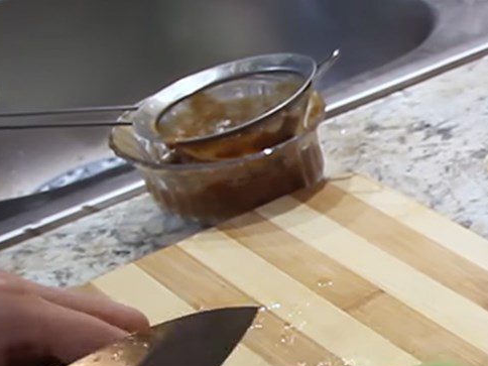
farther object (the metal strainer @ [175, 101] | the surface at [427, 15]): The surface at [427, 15].
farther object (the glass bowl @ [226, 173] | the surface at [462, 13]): The surface at [462, 13].
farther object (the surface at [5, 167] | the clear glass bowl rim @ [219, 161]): The surface at [5, 167].
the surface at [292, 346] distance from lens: 763 mm.
